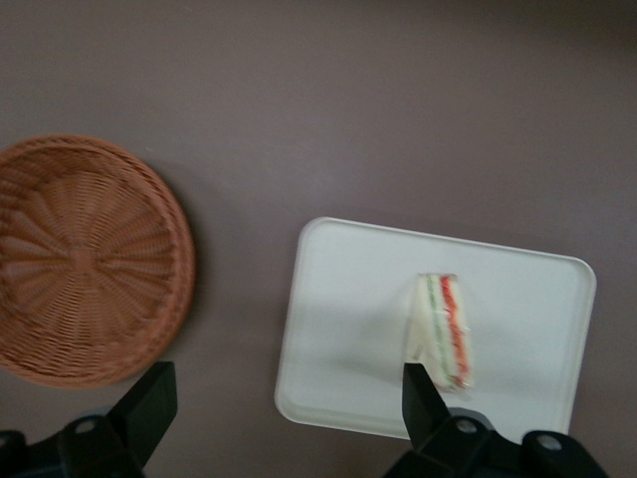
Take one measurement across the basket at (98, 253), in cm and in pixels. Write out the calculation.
Real span: about 28.1 cm
Opposite edges: (97, 138), (97, 385)
Apparent span = 385 - 138 = 247 px
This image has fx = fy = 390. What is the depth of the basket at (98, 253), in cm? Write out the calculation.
Depth = focal length * real span / apparent span = 390 * 28.1 / 247 = 44.4 cm
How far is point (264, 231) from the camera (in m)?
0.492
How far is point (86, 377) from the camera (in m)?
0.444
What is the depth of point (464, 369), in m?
0.395
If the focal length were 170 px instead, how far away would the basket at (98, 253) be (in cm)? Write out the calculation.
Depth = focal length * real span / apparent span = 170 * 28.1 / 247 = 19.3 cm
